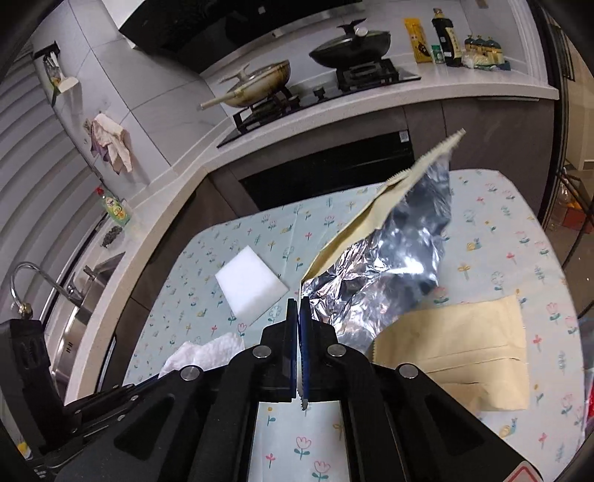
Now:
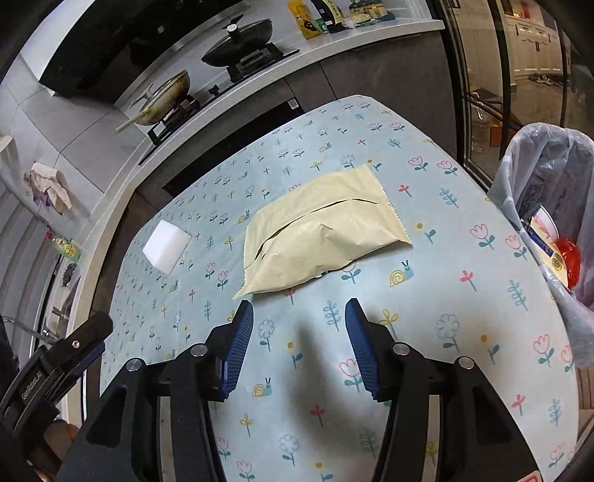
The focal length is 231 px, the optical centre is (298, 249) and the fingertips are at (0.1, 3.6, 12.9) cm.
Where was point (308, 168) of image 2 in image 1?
[455, 269]
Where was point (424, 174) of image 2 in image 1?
[554, 328]
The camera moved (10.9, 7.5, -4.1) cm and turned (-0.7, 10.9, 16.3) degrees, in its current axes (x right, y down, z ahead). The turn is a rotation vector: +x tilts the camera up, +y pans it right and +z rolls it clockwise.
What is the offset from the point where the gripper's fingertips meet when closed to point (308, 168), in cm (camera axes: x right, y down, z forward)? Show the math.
Same point in image 1: (455, 269)
Lens distortion: too large to triangulate
Estimated depth ≈ 26.4 cm
Right of the camera ≈ 1.2 cm
Down from the camera ≈ -9.7 cm
Offset = (right, down, depth) − fingertips = (1.2, -9.7, 26.4) − (0.1, 3.6, 12.9) = (1.1, -13.3, 13.5) cm
Between the fingers? no
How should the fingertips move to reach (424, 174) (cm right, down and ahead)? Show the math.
Same point in image 1: (554, 328)
Lens distortion: too large to triangulate
Estimated depth ≈ 18.2 cm
Right of the camera ≈ 11.6 cm
Down from the camera ≈ -6.9 cm
Offset = (right, down, depth) − fingertips = (11.6, -6.9, 18.2) − (0.1, 3.6, 12.9) = (11.5, -10.5, 5.3) cm
Between the fingers? no
